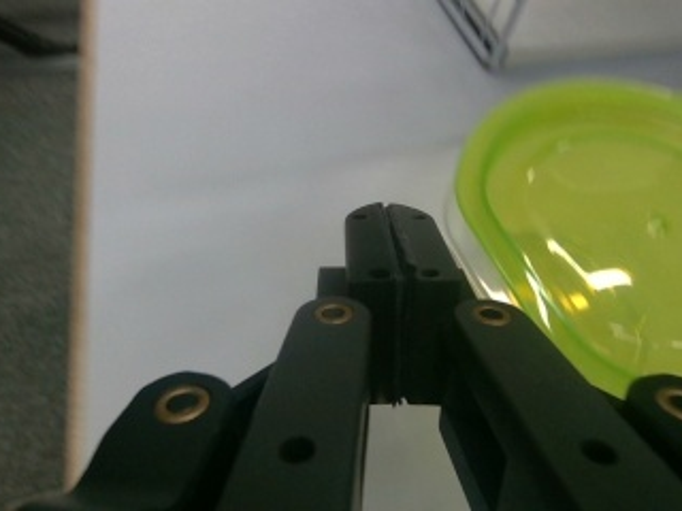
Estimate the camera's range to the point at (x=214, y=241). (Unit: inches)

6.4

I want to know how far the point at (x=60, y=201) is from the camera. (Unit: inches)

40.9

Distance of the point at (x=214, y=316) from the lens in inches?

5.9

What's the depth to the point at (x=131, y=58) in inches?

8.1

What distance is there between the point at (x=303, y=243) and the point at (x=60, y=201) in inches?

42.1

